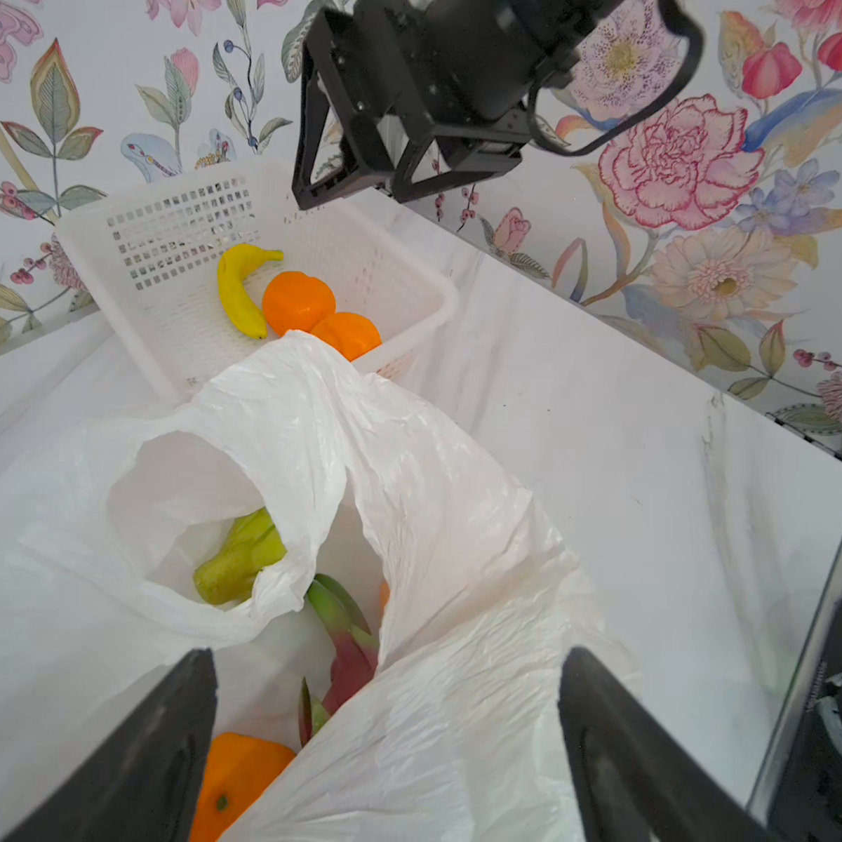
How far must you still advance to be level with the untied bag at (x=450, y=474)? Measure in cm. A rough figure will do.

about 17 cm

Estimate how far the untied bag at (x=450, y=474) sits to the left or right of the gripper tips. Measure in cm. A rough figure will do.

4 cm to the right

